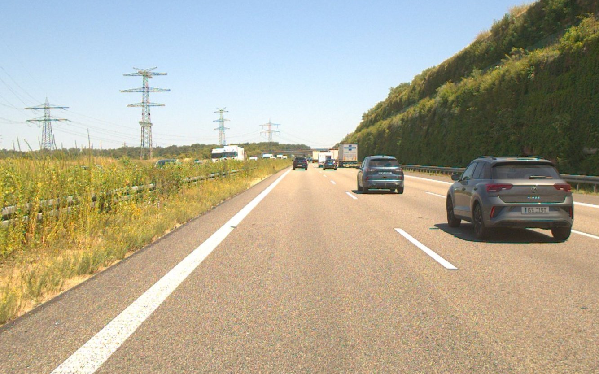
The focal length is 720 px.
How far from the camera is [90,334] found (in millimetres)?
6383

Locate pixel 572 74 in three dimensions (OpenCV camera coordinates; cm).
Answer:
(1735, -681, 4539)

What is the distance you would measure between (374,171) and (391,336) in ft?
80.6

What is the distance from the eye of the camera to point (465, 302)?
310 inches

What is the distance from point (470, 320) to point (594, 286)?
270 cm

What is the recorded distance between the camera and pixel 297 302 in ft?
25.7

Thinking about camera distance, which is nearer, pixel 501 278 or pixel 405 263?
pixel 501 278

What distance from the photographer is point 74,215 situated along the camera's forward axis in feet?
39.8

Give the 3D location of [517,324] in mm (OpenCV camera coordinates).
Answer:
(2039, 1227, 6790)

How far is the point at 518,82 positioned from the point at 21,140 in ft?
168

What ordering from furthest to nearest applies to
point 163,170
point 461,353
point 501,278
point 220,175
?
point 220,175, point 163,170, point 501,278, point 461,353

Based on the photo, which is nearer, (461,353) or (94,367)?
(94,367)

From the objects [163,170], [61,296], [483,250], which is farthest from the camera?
[163,170]

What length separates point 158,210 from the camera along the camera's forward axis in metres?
16.5

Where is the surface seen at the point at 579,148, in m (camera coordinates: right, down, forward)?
(16.51, -2.15, 42.26)

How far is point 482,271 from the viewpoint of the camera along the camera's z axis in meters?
9.95

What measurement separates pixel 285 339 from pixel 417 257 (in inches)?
214

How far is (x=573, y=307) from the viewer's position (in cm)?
752

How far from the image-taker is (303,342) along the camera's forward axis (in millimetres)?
6127

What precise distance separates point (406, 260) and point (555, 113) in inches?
1579

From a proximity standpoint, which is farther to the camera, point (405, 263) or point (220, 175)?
point (220, 175)

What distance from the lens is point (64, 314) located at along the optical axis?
23.7ft

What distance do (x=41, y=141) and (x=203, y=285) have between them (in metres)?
6.26
